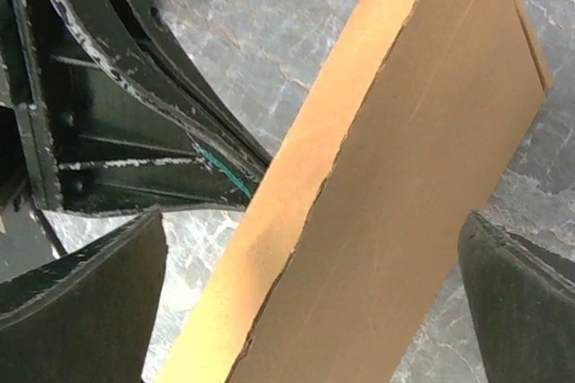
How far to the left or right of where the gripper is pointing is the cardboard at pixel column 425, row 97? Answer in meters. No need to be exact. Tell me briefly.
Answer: Just about 0.04 m to the right.
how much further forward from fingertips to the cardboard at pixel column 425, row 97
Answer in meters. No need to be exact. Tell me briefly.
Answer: Estimated 0.05 m.
